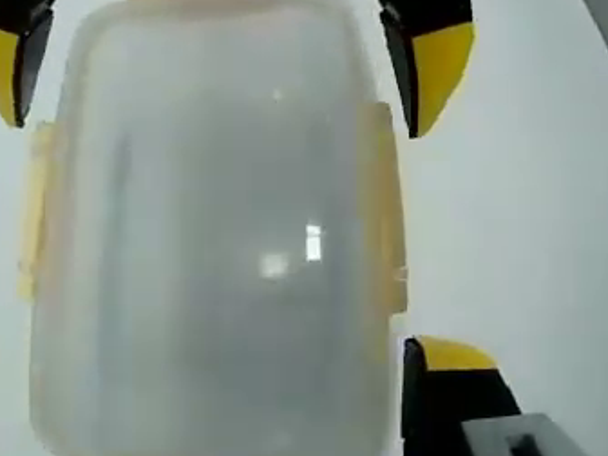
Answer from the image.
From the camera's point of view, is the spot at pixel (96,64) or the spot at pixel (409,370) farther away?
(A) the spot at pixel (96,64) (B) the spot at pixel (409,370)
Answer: A
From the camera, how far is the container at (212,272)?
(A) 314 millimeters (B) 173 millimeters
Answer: B
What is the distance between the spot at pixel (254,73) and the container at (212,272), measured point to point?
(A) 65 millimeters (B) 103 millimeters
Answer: B
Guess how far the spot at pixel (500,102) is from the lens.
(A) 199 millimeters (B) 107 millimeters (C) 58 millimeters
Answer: A
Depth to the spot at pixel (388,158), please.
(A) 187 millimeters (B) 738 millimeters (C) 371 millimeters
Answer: A
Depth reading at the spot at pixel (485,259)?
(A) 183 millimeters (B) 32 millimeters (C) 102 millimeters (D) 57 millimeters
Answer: A
